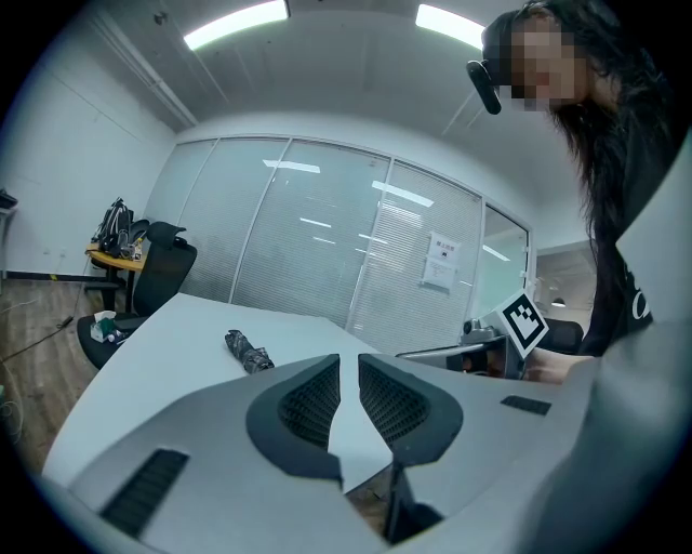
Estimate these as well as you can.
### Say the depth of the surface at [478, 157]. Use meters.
1.44

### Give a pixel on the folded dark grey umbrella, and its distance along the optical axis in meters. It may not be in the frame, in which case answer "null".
[248, 352], 0.37 m

